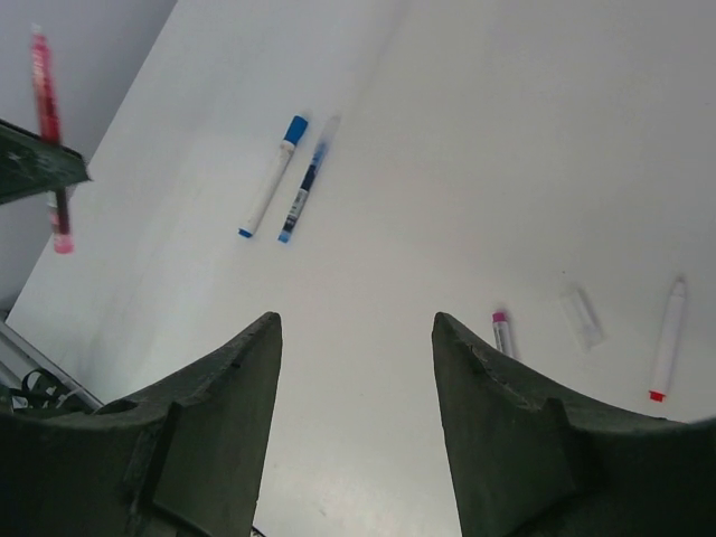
Q: Please tell me the depth of the magenta pen at column 45, row 101 as seen from the camera. Give it in metres.
A: 0.221 metres.
Q: From where the camera stands, is the spot at column 182, row 235 or the spot at column 75, row 188 closer?
A: The spot at column 182, row 235.
Q: Please compare the spot at column 477, row 58 and the spot at column 83, row 115 and say which is nearer to the camera.
A: The spot at column 477, row 58.
Q: Compute the depth of the spot at column 418, row 179 in camera coordinates. Give it in metres.
A: 0.405 metres.
Q: Depth order question: does the spot at column 207, row 487 come after the spot at column 337, row 16 going away from the camera? True or false?
A: False.
